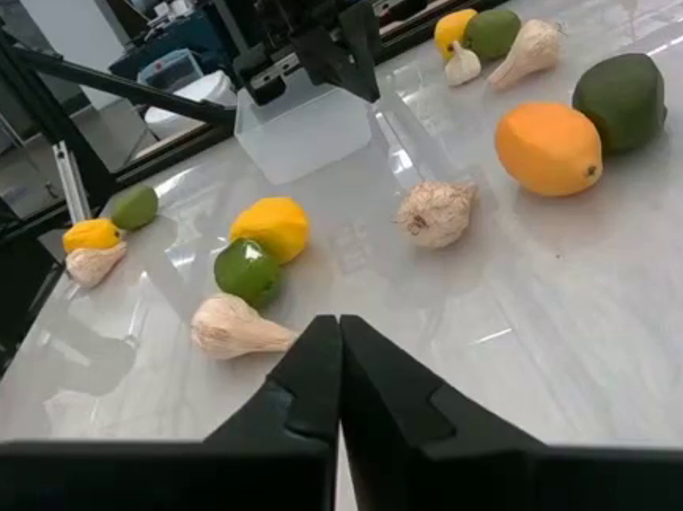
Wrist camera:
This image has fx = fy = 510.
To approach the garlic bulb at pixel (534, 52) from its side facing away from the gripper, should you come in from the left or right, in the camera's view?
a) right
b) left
a
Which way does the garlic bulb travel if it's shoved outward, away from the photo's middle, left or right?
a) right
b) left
a
